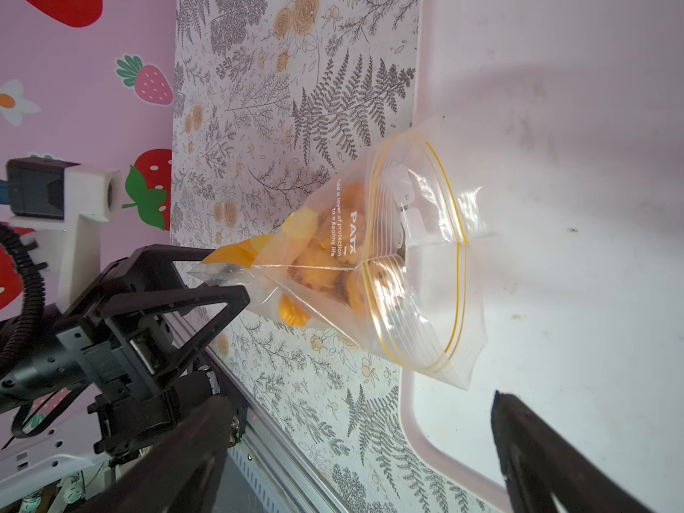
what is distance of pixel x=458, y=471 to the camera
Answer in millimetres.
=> Seen from the camera, pixel x=458, y=471 lies at a depth of 226 millimetres.
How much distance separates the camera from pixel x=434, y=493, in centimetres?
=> Pixel x=434, y=493 sits 24.2 centimetres from the camera.
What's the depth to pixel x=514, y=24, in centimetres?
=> The range from the camera to pixel x=514, y=24 is 17.5 centimetres.
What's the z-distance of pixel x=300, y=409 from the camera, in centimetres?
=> The camera sees pixel x=300, y=409 at a depth of 36.2 centimetres.
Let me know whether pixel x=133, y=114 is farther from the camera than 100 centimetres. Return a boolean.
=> false
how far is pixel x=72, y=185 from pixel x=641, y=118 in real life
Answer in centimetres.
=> The estimated distance from pixel x=72, y=185 to pixel x=641, y=118 is 31.8 centimetres.
